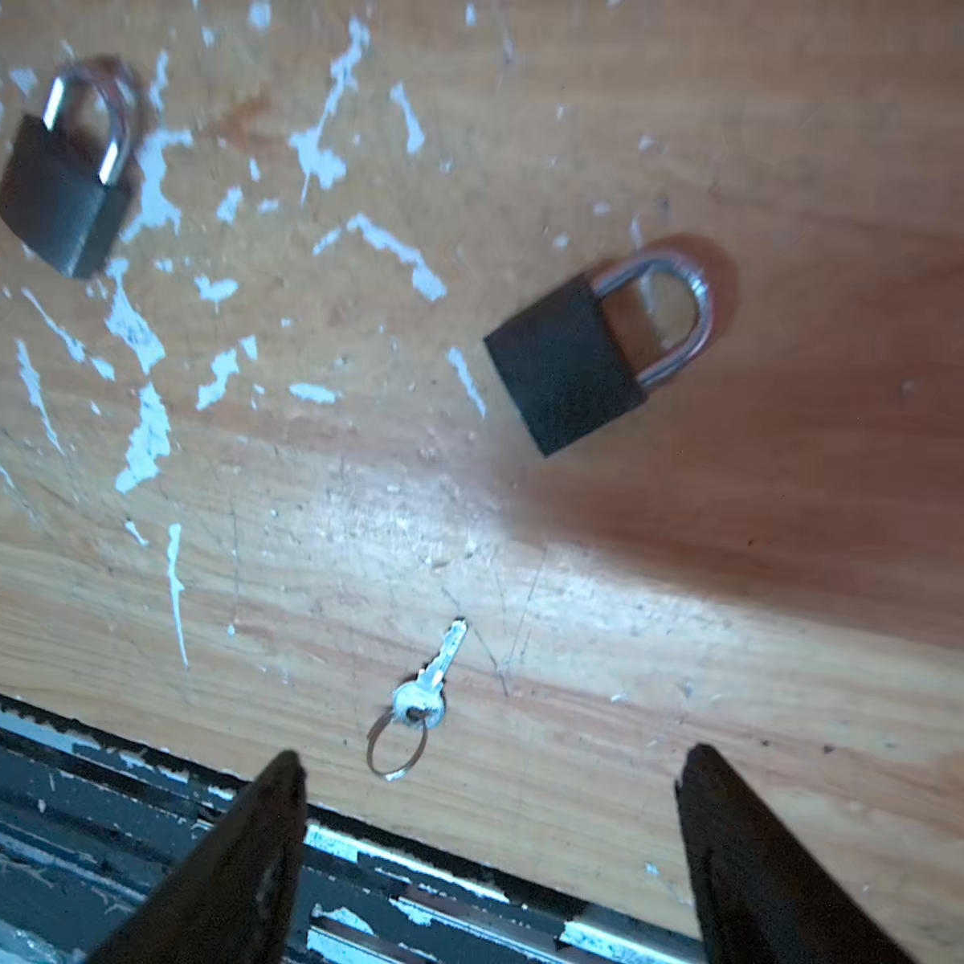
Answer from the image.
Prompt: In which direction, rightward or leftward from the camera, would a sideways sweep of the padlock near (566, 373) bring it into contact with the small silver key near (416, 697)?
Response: leftward

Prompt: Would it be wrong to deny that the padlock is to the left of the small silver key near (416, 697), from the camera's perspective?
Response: no

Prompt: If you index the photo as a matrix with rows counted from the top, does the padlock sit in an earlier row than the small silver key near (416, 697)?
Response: yes

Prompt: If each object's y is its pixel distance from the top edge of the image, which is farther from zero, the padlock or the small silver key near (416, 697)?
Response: the small silver key

